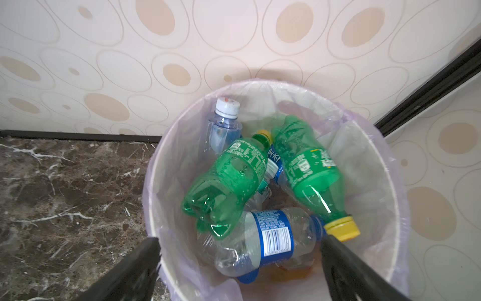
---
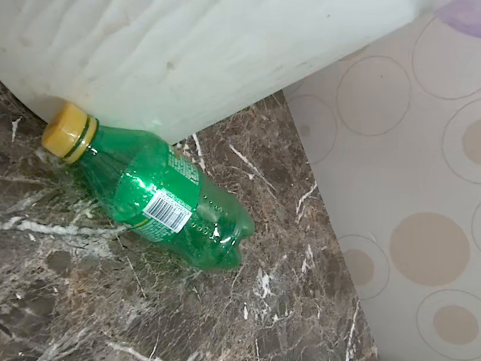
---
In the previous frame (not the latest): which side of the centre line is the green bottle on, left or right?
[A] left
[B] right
B
